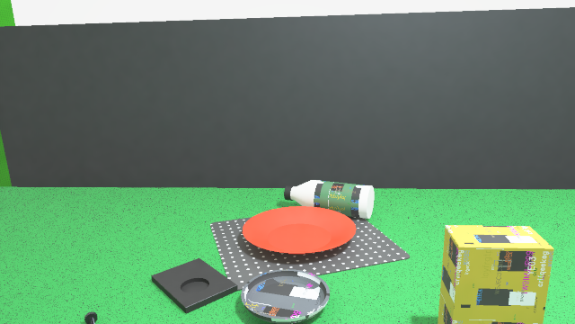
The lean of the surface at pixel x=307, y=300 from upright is 90°.
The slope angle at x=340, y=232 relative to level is 25°.
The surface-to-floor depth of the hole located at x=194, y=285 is 0.6 centimeters.
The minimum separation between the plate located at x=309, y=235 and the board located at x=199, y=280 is 7.2 centimeters.
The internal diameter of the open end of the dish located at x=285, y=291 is 10.4 centimeters.
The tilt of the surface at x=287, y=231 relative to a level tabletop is 0°.
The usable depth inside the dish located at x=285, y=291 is 1.3 centimeters.
